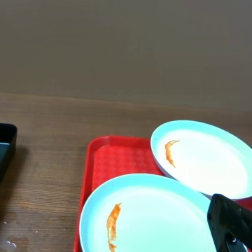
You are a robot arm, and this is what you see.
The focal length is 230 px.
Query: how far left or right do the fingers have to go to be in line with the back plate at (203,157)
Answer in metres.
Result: About 0.194 metres to the right, I think.
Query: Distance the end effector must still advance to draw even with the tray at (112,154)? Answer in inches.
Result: Roughly 10.7 inches.
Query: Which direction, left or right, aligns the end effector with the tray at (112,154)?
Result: I'd say right.
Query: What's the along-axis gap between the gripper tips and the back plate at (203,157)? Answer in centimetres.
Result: Something like 26.9 centimetres.
